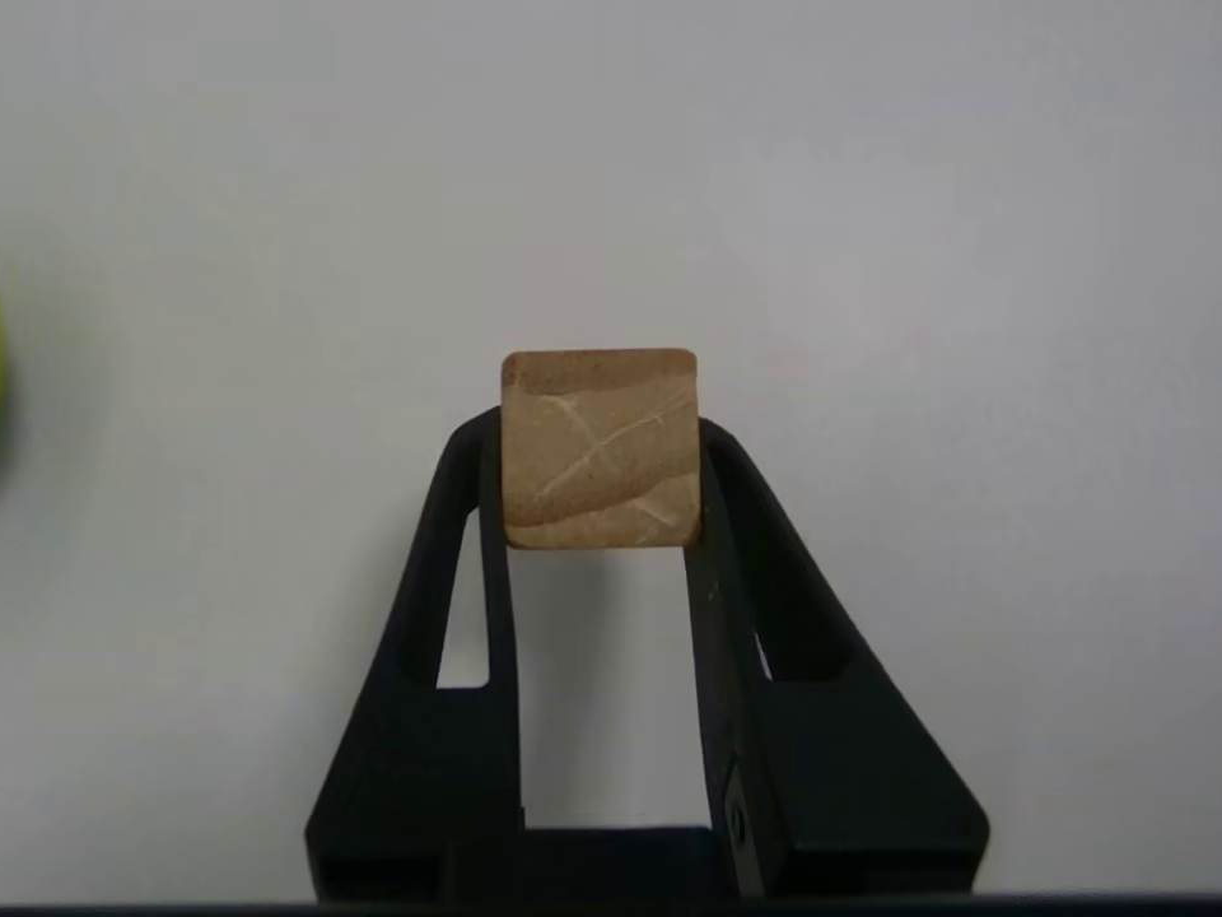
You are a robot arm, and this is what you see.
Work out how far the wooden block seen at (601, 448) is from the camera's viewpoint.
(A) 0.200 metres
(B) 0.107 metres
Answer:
(B) 0.107 metres
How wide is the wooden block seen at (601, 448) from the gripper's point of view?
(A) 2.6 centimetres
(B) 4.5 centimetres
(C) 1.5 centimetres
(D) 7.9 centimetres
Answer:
(A) 2.6 centimetres
